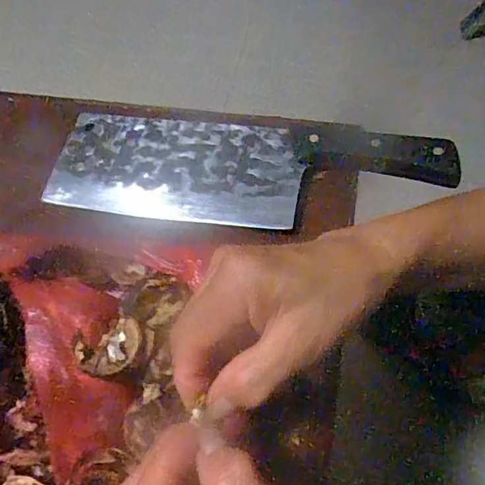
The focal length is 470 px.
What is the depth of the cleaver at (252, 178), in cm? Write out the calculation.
Edge pixels: (54, 165), (460, 183)
True span ≈ 30.6 cm
Span in pixels = √((460 - 54)² + (183 - 165)²) = 406 px
Depth = focal length × true span / span in pixels = 470 × 30.6 / 406 = 35.4 cm
